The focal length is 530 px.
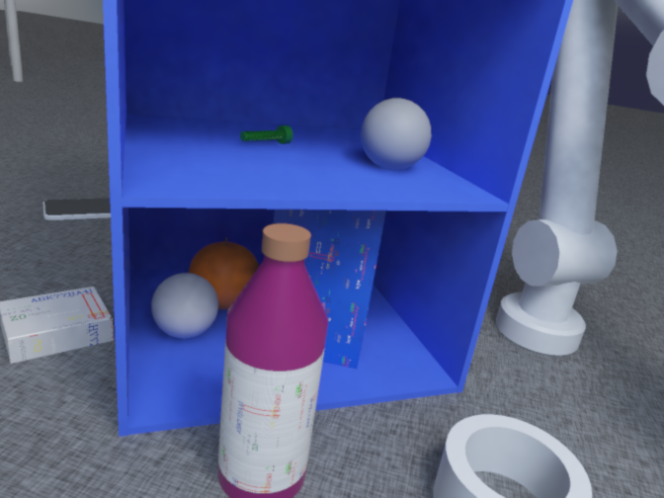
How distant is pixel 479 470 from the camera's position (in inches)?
17.39

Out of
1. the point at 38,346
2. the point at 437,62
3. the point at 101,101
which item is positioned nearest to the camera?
the point at 38,346

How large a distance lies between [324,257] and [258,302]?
0.174 m

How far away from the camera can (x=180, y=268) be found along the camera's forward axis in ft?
2.261

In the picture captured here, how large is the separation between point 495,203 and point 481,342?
9.38 inches

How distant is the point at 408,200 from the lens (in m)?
0.428

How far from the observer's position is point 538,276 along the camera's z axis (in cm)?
60.4

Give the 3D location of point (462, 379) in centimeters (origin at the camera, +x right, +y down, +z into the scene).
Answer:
(13.2, 13.2, 53.1)

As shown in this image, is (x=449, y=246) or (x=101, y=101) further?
(x=101, y=101)

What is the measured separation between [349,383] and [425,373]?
87 millimetres

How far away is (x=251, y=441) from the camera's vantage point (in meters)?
0.357

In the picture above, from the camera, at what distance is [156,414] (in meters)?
0.444

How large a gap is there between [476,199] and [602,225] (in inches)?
9.72

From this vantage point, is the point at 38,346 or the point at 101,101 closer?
the point at 38,346

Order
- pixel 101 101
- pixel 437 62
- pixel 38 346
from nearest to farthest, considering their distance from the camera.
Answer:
pixel 38 346, pixel 437 62, pixel 101 101

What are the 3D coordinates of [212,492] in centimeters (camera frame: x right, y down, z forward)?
(-8.8, 17.9, 38.8)

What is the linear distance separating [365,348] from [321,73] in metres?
0.333

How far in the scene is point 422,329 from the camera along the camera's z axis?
1.963 feet

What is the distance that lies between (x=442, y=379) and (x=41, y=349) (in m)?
0.392

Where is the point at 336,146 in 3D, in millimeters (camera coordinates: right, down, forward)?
(5, -112, 576)

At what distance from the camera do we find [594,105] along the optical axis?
0.571 meters

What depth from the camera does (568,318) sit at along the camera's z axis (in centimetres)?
64.3
